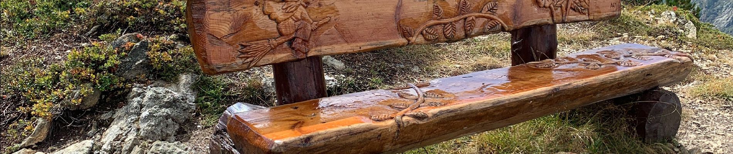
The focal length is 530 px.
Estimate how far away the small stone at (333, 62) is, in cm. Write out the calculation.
Endpoints: (322, 57), (345, 67)
True size: about 22.0 cm
Size in the image = sqrt((345 - 322)^2 + (67 - 57)^2) = 25 px
Distance = focal length * true size / size in the image = 530 * 22.0 / 25 = 466.4 cm
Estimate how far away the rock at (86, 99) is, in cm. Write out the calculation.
Endpoints: (71, 99), (100, 98)
True size: about 20.0 cm
Size in the image = sqrt((100 - 71)^2 + (99 - 98)^2) = 29 px
Distance = focal length * true size / size in the image = 530 * 20.0 / 29 = 365.5 cm
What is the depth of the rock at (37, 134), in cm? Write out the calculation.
Endpoints: (46, 118), (27, 146)
True size: about 23.0 cm
Size in the image = sqrt((46 - 27)^2 + (146 - 118)^2) = 34 px
Distance = focal length * true size / size in the image = 530 * 23.0 / 34 = 358.5 cm
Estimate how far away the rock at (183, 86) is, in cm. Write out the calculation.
Endpoints: (166, 87), (197, 75)
True size: about 24.0 cm
Size in the image = sqrt((197 - 166)^2 + (87 - 75)^2) = 33 px
Distance = focal length * true size / size in the image = 530 * 24.0 / 33 = 385.5 cm
